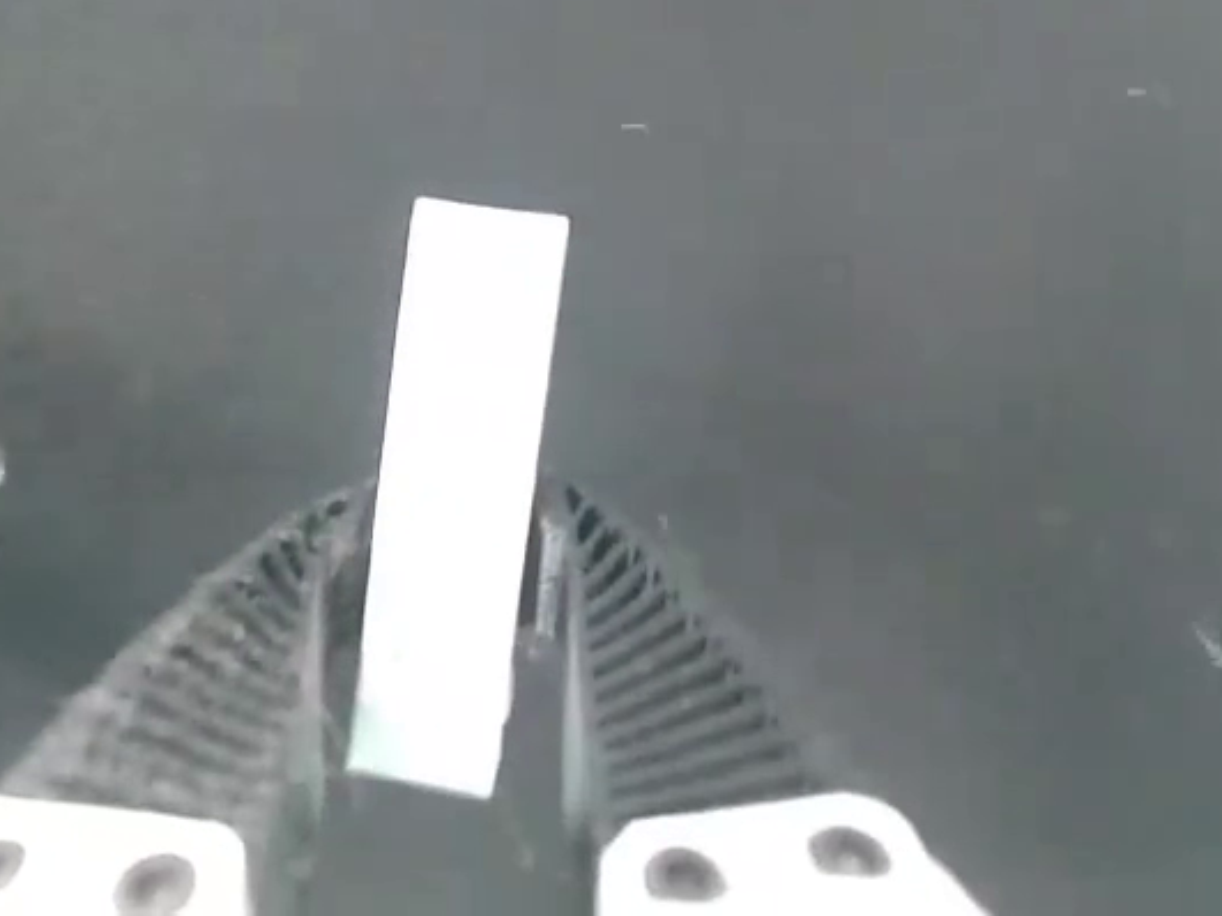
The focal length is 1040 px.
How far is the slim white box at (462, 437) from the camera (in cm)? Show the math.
True span ≈ 6.8 cm
Edge pixels: (419, 785), (491, 208)
Span in the image = √((491 - 419)² + (785 - 208)²) = 581 px
Depth = focal length · true span / span in the image = 1040 · 6.8 / 581 = 12.2 cm
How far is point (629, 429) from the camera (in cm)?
24.7
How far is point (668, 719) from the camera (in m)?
0.092
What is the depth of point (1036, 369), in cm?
25.7
